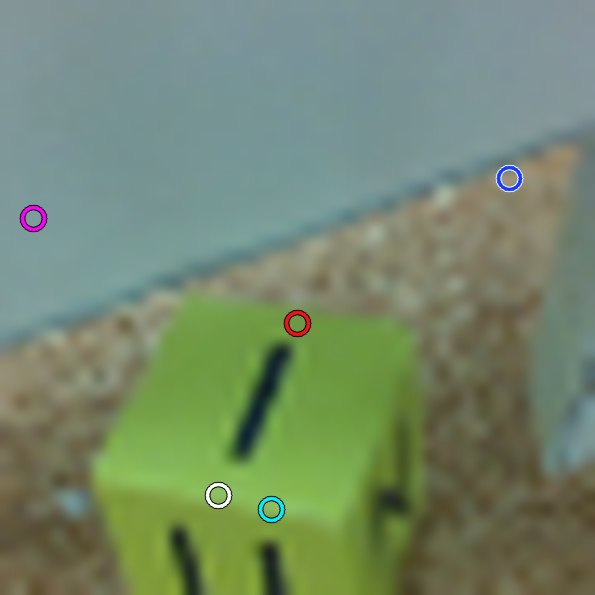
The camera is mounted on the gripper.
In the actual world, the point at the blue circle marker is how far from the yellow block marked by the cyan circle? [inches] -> About 4.0 in
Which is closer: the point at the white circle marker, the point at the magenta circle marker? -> The point at the white circle marker
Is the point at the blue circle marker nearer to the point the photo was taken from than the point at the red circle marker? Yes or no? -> No
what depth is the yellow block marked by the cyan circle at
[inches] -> About 6.2 in
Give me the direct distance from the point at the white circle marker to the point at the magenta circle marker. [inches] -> About 3.4 in
